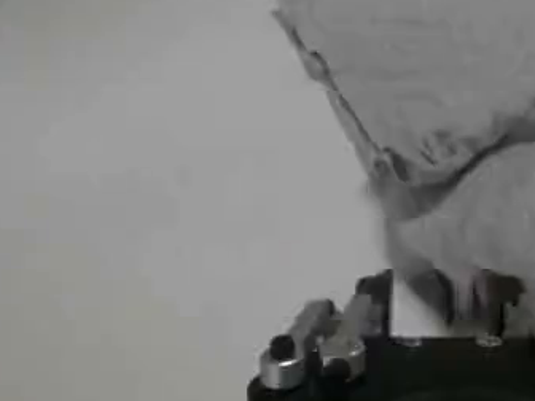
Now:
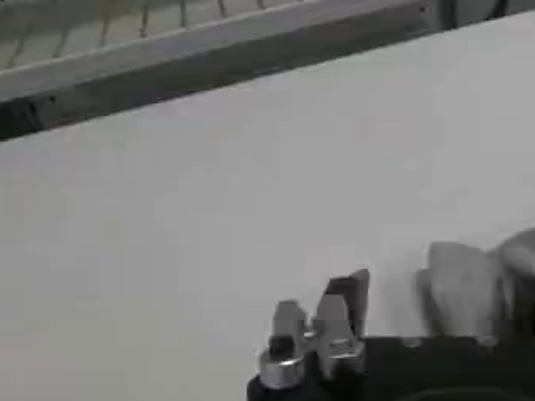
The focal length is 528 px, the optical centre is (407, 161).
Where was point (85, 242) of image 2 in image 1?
[118, 7]
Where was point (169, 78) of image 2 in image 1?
out of view
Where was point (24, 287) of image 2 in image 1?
[88, 26]
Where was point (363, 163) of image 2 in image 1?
out of view
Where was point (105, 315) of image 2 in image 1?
[134, 31]
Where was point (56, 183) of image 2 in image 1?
out of view
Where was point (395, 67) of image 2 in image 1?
out of view
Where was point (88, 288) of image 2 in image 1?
[123, 23]
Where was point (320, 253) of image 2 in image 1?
[248, 0]
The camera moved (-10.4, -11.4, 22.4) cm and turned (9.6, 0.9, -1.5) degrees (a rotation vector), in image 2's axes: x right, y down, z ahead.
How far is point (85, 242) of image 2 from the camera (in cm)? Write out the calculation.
Same point in image 1: (118, 7)
Lens distortion: small
Without the rotation = (118, 7) rotated by (-9.6, -0.9, 1.5) degrees = (120, 91)
Shift in y = 91 - 242 = -151 px
Pixels from centre = 91 - 161 = -70 px
Depth = (focal length × move down - pixels from centre × move ahead) / shift = (528 × (-11.4) - (-70) × 22.4) / (-151) = (-6019.2 - (-1568)) / (-151) = -4451.2 / (-151) = 29.5 cm
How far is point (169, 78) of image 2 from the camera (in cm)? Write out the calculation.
Same point in image 1: out of view, so can't triangulate
Depth by eye ≈ 108.6 cm
